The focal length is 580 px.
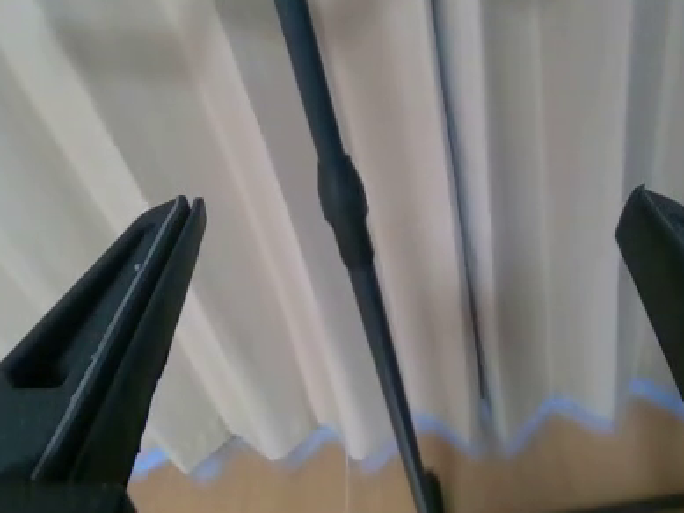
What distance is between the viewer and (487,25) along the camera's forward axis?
52.6 cm

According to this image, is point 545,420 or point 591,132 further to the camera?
point 545,420

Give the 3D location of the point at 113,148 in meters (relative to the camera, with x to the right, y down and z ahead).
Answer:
(-0.255, -0.122, 0.645)

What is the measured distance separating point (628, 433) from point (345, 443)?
532 millimetres

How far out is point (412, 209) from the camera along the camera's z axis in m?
0.675

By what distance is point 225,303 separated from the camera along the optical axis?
2.677ft

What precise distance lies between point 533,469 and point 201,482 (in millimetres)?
658

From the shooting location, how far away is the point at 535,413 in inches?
38.29

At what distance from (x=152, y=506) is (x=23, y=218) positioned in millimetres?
717

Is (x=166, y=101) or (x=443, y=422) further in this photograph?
(x=443, y=422)

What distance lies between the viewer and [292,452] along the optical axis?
3.872 feet

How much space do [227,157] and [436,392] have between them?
0.516 metres

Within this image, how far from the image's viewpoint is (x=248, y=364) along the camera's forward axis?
912mm

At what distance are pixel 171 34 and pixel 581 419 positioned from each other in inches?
38.11

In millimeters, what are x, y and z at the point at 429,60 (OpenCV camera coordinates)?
(84, -189, 538)

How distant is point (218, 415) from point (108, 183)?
547 mm

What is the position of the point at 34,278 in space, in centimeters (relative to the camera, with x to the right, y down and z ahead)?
(-41.3, 2.9, 78.2)

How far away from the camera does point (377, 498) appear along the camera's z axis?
42.54 inches

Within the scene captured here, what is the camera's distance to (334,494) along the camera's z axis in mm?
1105

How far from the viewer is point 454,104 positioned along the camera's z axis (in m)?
0.573

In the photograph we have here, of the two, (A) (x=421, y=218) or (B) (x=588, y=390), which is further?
(B) (x=588, y=390)
